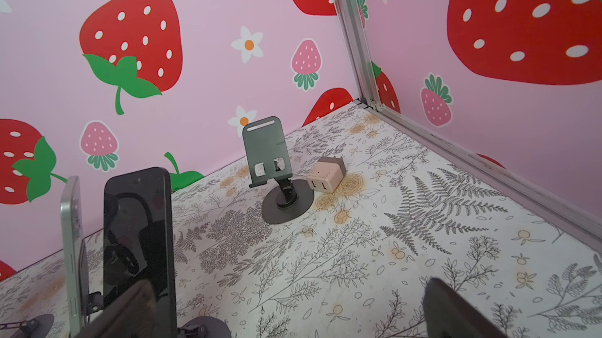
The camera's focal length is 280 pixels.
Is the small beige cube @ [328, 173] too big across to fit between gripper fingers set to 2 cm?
Yes
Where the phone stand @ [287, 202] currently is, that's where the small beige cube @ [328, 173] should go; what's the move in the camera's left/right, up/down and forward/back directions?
Left by 5.6 cm, down by 4.0 cm, forward by 1.4 cm
